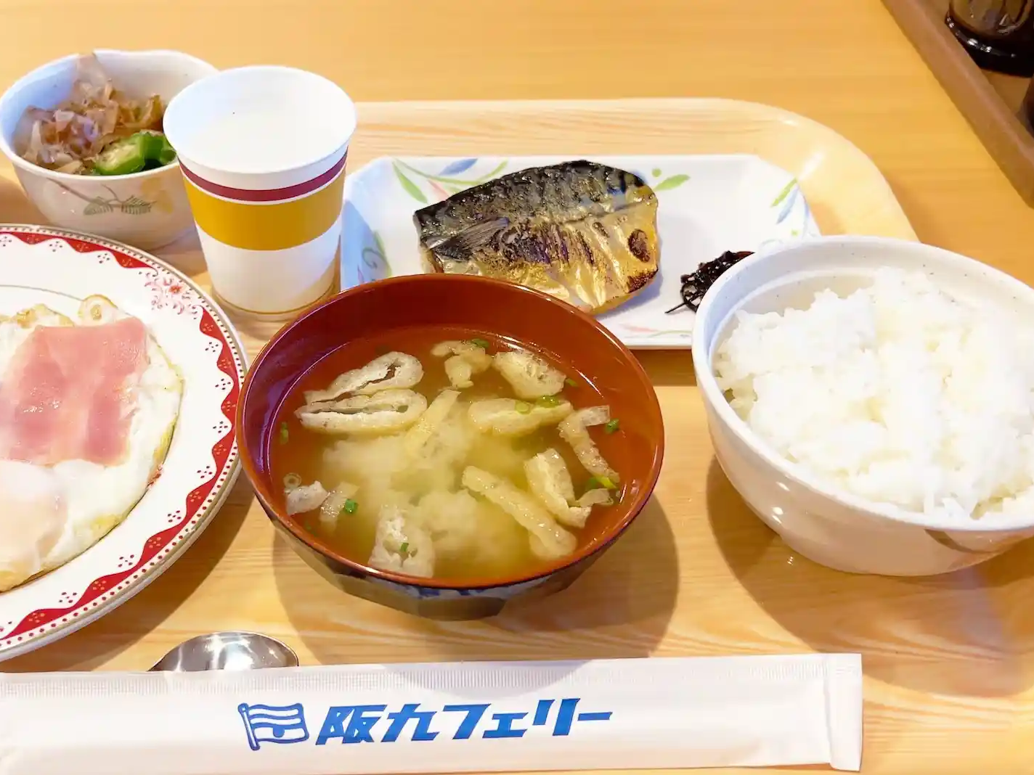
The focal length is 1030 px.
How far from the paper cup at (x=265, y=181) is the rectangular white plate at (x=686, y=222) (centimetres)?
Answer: 18.8 cm
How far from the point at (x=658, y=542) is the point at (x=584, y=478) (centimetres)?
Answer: 3.6 cm
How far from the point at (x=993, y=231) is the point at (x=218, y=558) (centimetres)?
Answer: 34.3 cm
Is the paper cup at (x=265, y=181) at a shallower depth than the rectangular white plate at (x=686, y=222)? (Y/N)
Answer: Y
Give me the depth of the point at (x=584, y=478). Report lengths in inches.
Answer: 12.1 in
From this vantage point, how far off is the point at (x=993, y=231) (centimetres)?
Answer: 42.6 cm
